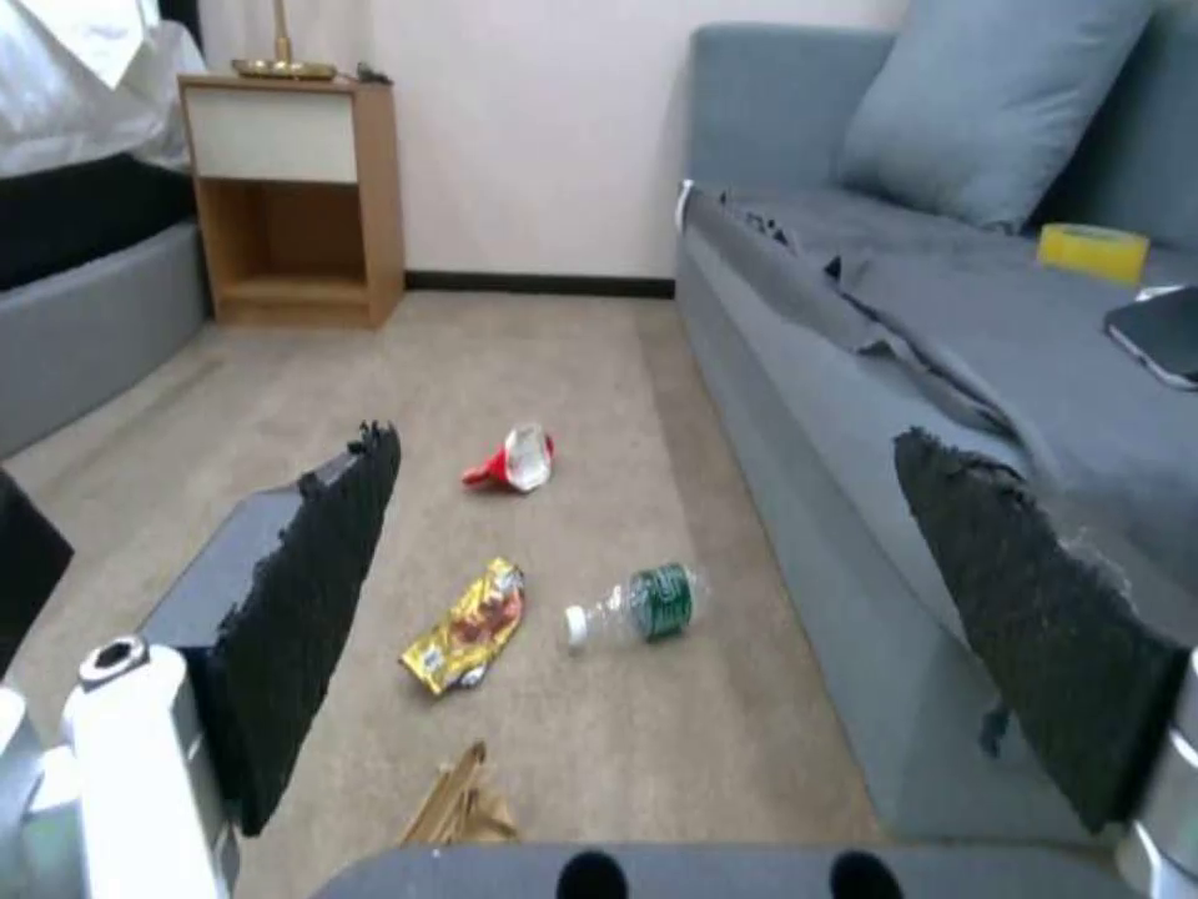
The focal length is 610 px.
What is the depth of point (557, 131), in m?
1.74
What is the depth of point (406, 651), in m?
0.70
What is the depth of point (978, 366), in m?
0.49
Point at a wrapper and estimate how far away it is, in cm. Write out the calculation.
Pixel: (466, 627)
Opposite edges: (423, 686), (524, 580)
Size in pixels = sqrt((524 - 423)^2 + (686 - 580)^2) = 146 px
Physical size ≈ 16.8 cm
Distance = focal length * physical size / size in pixels = 610 * 16.8 / 146 = 70.2 cm
